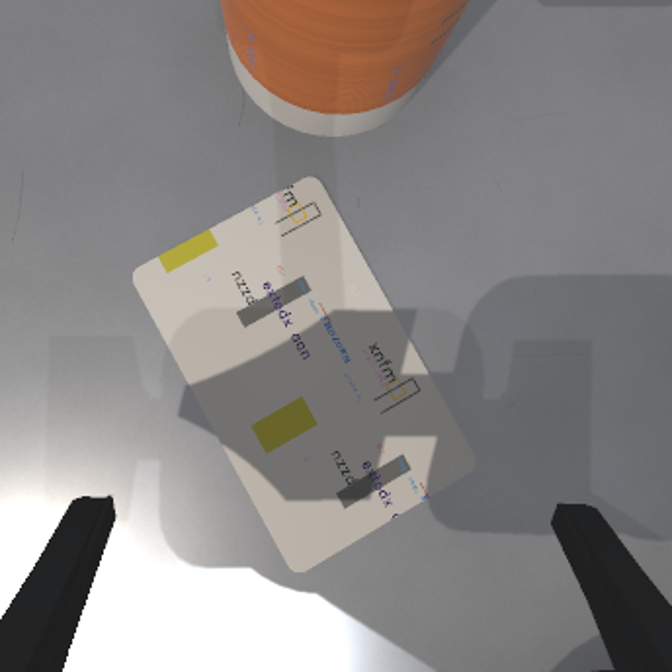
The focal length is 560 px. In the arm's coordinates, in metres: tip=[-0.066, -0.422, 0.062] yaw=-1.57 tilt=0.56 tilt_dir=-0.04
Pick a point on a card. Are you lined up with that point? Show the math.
Card: pixel (303, 372)
Where the gripper would land: (324, 474)
Gap right in the picture ≈ -0.006 m
Gap up in the picture ≈ 0.025 m
Picture right, in the arm's axes = (cos(yaw), sin(yaw)) = (cos(-1.57), sin(-1.57)) = (0.001, -1.000)
Picture up, in the arm's axes = (-sin(yaw), cos(yaw)) = (1.000, 0.001)
Move = gap right × picture right + gap up × picture up = -0.006 × (0.001, -1.000) + 0.025 × (1.000, 0.001) = (0.025, 0.006) m
Target = tip + move = (-0.066, -0.422) + (0.025, 0.006) = (-0.041, -0.416) m
Distance to move = √(0.025² + 0.006²) = 0.026 m
Lined up (within 0.02 m)? 0.026 ≥ 0.02, so no
